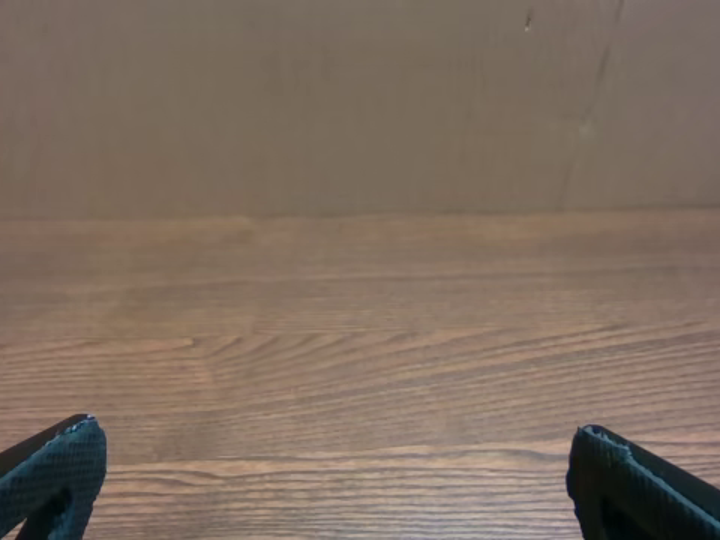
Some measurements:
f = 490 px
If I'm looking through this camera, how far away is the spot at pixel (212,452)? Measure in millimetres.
Somewhere near 294 mm.
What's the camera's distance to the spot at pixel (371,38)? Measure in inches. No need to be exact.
20 in from the camera.
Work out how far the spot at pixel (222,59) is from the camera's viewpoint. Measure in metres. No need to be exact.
Estimated at 0.51 m.
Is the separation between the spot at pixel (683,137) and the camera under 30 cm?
nope
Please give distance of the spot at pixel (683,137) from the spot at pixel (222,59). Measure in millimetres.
Approximately 565 mm.
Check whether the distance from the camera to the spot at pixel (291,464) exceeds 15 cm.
yep
